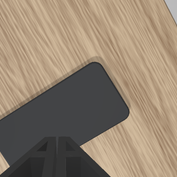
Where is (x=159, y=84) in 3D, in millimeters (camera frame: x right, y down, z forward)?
(81, -5, 263)

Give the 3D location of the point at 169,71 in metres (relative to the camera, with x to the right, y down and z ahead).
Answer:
(0.092, -0.019, 0.261)

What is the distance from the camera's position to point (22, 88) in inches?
10.29

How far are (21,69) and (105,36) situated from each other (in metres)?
0.106

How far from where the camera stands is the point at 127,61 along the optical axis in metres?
0.259

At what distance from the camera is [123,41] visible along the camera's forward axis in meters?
0.257

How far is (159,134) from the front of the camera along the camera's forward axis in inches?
10.60

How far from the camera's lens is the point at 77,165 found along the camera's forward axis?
8.3cm

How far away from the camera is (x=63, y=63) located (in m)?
0.259

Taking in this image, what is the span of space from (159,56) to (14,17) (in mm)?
173

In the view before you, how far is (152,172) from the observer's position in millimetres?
274

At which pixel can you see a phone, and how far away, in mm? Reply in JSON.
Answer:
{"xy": [62, 113], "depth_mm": 257}

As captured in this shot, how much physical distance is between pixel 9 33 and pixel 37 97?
3.25 inches

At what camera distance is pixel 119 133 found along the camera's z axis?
0.881 feet

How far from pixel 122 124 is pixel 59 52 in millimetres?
113
